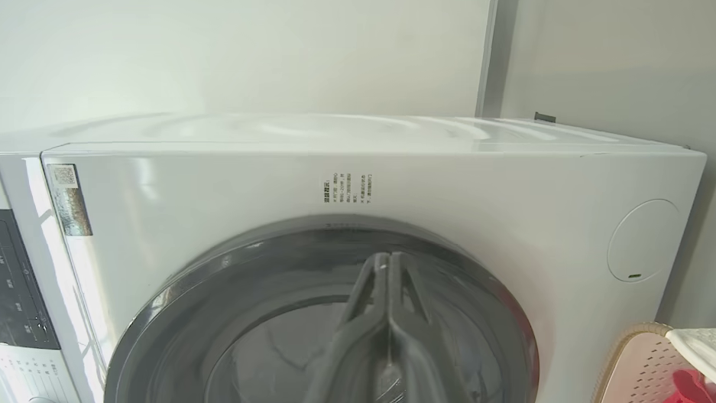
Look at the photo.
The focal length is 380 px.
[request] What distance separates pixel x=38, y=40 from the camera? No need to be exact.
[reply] 93 cm.
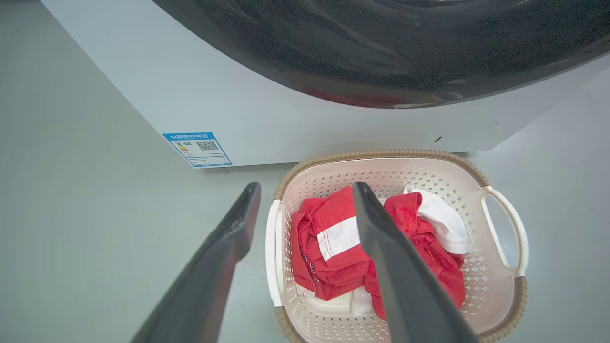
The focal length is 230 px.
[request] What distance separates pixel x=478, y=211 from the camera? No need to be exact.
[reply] 29 cm.
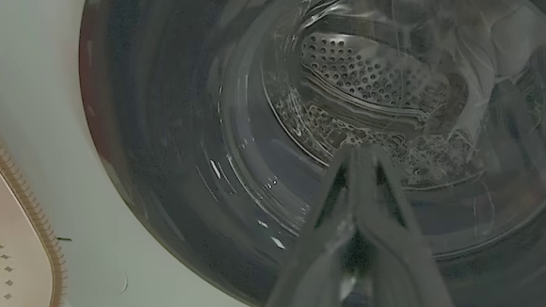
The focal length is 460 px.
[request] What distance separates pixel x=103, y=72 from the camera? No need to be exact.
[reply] 37 cm.
